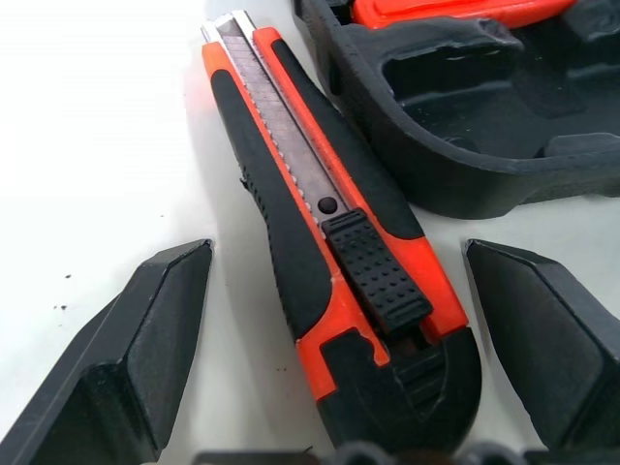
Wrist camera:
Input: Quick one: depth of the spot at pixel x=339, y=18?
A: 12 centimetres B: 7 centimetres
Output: A
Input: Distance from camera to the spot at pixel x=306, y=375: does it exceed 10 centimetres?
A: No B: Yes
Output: A
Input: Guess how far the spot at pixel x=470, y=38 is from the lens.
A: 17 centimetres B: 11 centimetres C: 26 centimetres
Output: B
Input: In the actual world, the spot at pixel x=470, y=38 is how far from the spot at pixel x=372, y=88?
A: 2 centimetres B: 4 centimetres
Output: B
